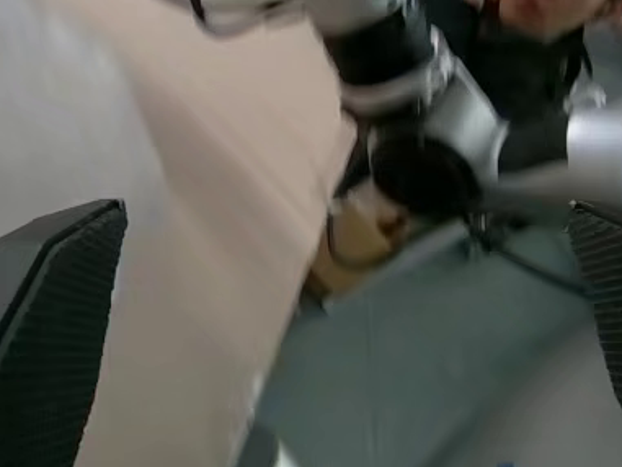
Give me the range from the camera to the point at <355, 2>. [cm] 29.9
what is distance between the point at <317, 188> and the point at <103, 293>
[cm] 37.5
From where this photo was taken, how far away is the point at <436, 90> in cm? 35.1
